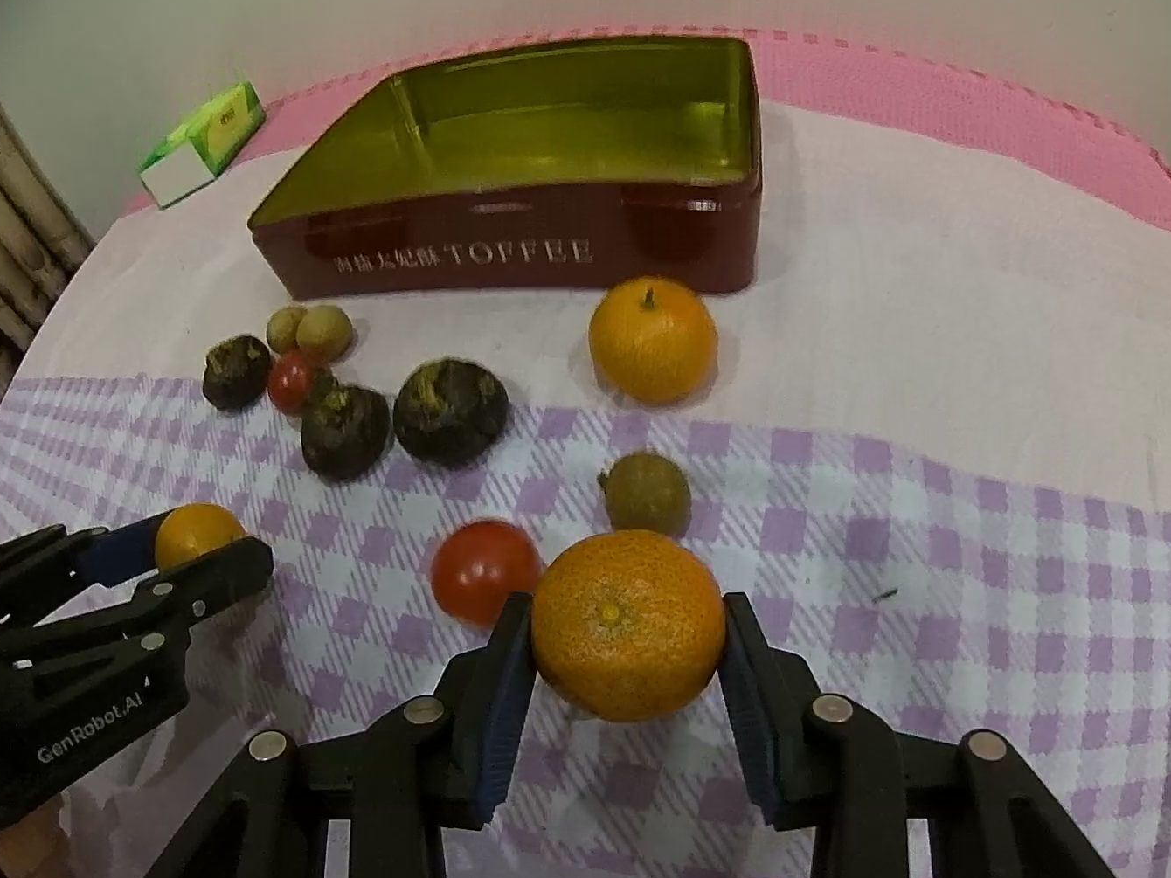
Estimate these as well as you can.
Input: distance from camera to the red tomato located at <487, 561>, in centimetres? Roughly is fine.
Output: ~13 cm.
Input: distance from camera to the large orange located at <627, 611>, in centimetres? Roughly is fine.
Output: ~10 cm.
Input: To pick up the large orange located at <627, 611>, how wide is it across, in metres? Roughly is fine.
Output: ~0.04 m.
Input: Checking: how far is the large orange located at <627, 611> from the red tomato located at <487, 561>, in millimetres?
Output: ~51 mm.
